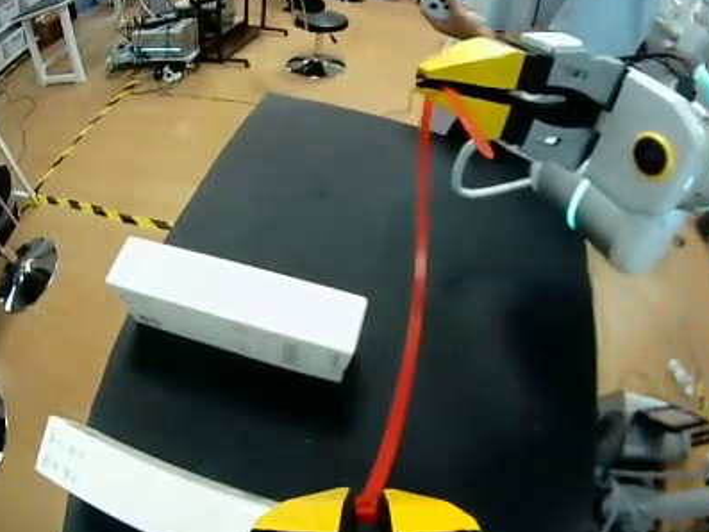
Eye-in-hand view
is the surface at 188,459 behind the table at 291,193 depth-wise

No

